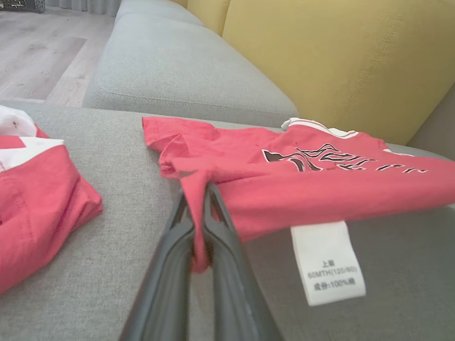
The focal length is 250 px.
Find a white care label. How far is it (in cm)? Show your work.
Position in the image: (325, 257)
Edge pixels: (319, 224), (336, 301)
Apparent span = √((336 - 319)² + (301 - 224)²) = 79 px
True span ≈ 3.2 cm
Depth = focal length × true span / apparent span = 250 × 3.2 / 79 = 10.1 cm
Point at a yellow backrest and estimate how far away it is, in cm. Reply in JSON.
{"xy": [359, 41], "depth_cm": 56.5}
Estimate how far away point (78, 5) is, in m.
2.98
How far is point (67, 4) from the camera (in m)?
2.95
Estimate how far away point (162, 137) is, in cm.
30.5
